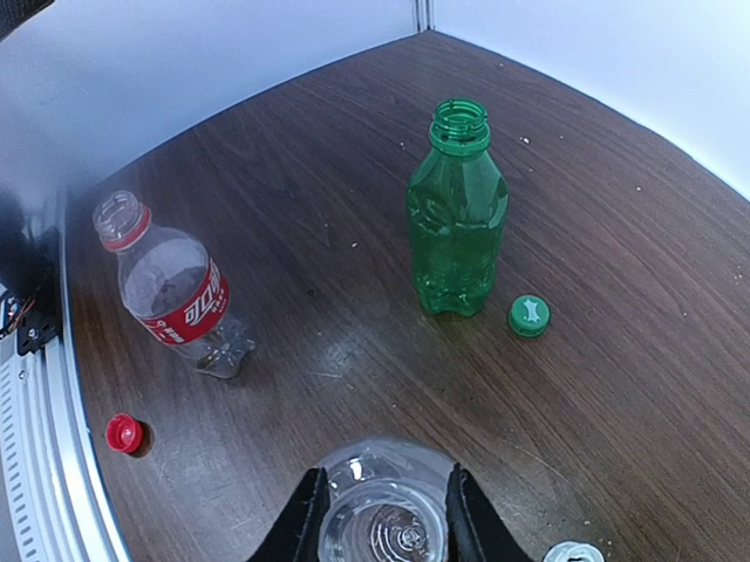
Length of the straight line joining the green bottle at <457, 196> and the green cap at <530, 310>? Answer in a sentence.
The Euclidean distance from the green bottle at <457, 196> to the green cap at <530, 310> measures 0.120 m.

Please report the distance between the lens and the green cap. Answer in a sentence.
The green cap appears at a camera distance of 0.275 m.

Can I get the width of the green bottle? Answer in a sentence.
The green bottle measures 0.057 m across.

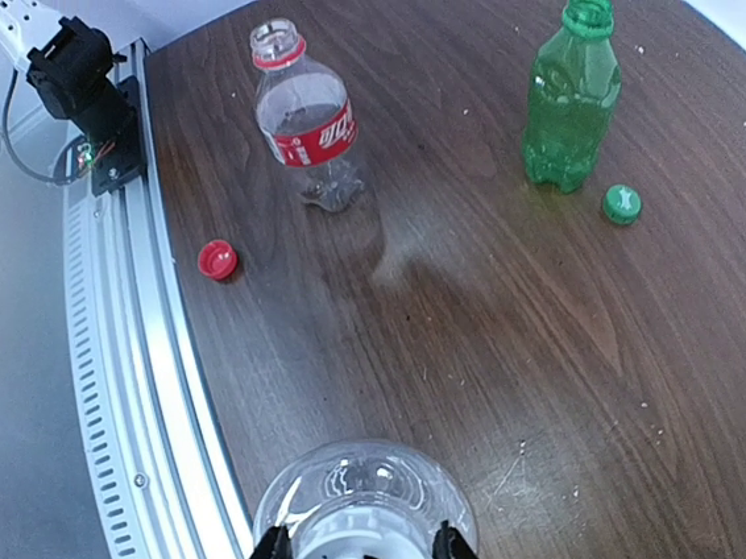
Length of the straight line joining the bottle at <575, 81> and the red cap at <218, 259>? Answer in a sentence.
The Euclidean distance from the bottle at <575, 81> to the red cap at <218, 259> measures 0.287 m.

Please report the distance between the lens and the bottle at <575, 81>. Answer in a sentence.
The bottle at <575, 81> appears at a camera distance of 0.220 m.

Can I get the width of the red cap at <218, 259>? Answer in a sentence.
The red cap at <218, 259> measures 0.031 m across.

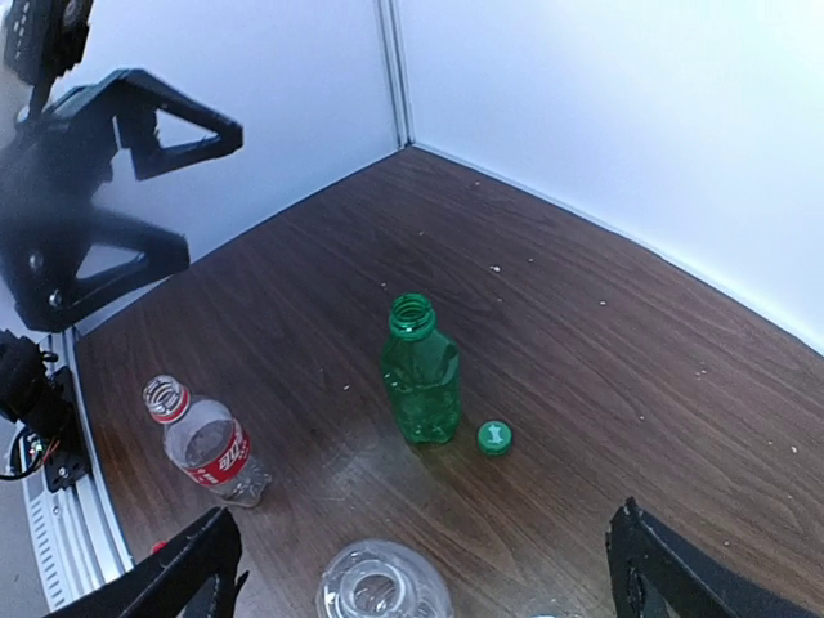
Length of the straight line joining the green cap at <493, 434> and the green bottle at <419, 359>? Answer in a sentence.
The Euclidean distance from the green cap at <493, 434> to the green bottle at <419, 359> measures 0.124 m.

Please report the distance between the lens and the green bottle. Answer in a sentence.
The green bottle appears at a camera distance of 0.300 m.

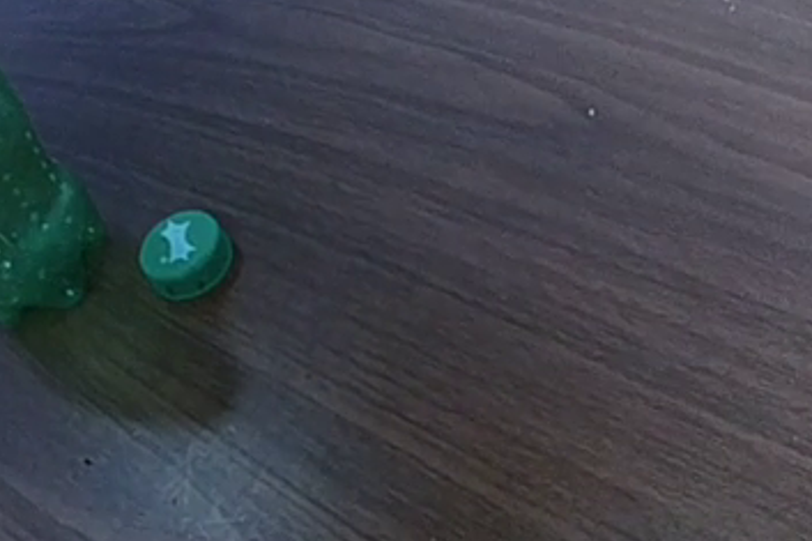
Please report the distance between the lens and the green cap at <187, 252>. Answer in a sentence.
The green cap at <187, 252> appears at a camera distance of 0.248 m.

